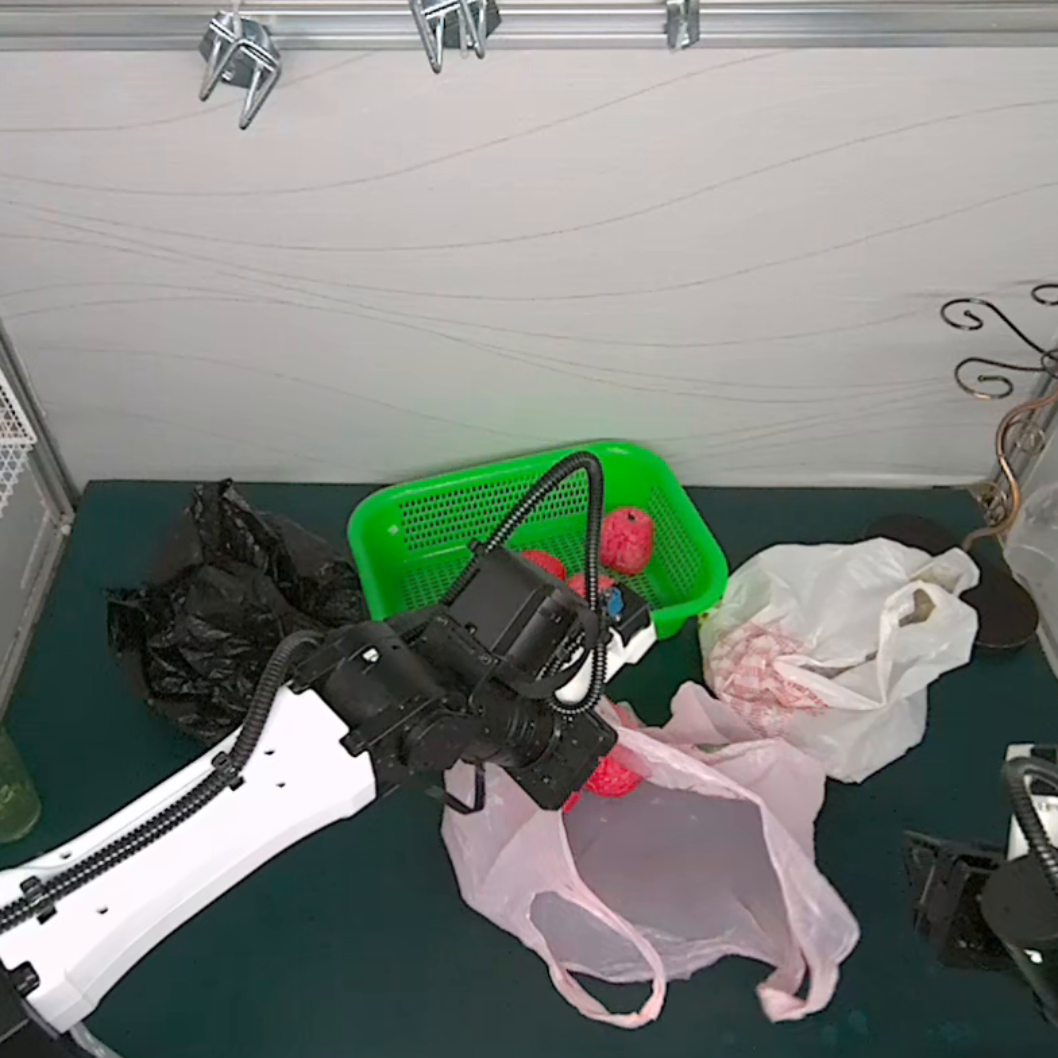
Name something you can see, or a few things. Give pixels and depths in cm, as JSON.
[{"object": "black plastic bag", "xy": [205, 628], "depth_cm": 97.7}, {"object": "green plastic basket", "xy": [420, 536], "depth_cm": 115.8}, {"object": "small metal hook", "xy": [683, 23], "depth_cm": 80.3}]
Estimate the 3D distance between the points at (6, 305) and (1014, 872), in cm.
106.7
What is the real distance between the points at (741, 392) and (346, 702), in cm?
84.6
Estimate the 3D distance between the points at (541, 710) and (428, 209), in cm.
58.2
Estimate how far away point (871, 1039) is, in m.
0.827
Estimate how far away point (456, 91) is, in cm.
90.2
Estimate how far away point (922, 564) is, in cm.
106.4
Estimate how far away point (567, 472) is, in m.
0.572
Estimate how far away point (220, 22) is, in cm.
79.3
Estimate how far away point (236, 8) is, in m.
0.794
